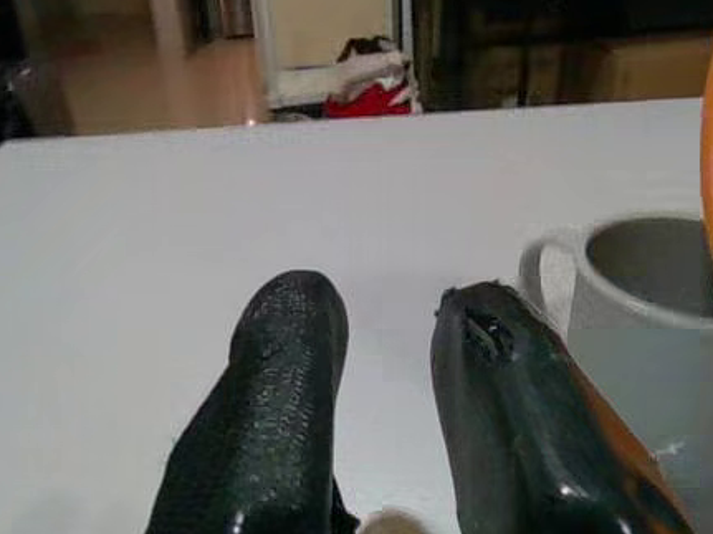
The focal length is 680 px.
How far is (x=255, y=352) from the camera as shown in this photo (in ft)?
0.236

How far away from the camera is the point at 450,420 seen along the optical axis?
8.4 cm

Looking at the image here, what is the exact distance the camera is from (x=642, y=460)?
0.218 ft

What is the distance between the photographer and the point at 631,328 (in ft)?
0.769

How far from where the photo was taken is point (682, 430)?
24.5 centimetres

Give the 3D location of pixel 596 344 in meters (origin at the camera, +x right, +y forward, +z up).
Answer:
(0.087, 0.249, -0.028)

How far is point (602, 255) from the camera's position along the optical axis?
10.71 inches

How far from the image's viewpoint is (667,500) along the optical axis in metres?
0.064

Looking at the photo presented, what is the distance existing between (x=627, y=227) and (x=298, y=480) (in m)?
0.245

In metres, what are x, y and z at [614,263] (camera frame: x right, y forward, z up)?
(0.104, 0.275, 0.001)

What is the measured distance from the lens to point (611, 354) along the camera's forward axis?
0.245 metres

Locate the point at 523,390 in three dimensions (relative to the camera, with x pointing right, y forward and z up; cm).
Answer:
(1.7, 6.9, -1.3)

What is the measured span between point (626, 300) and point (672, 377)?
30 mm

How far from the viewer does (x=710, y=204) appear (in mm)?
207
